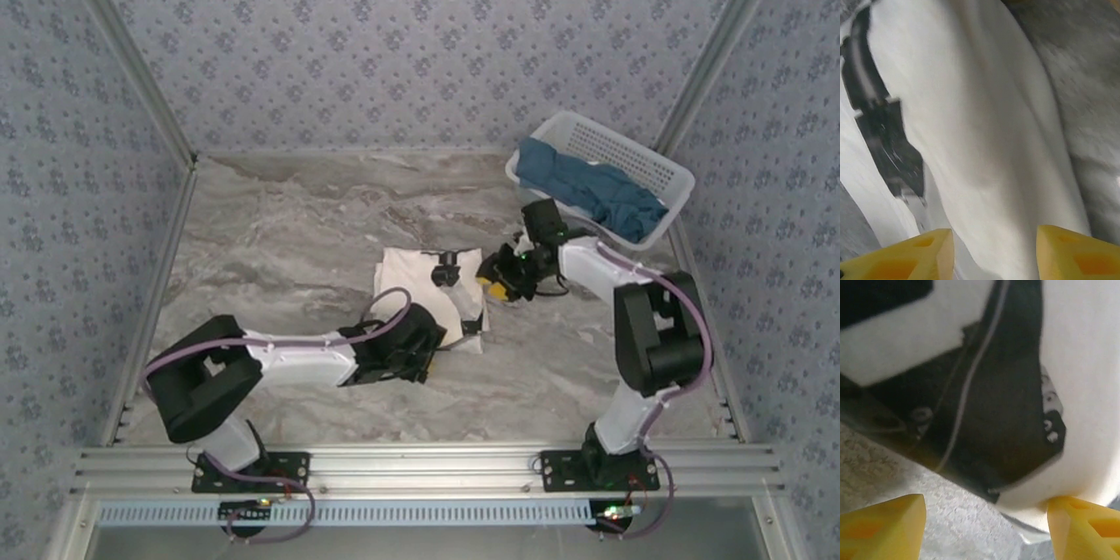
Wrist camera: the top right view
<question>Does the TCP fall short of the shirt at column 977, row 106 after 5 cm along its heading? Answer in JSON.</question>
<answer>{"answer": false}</answer>
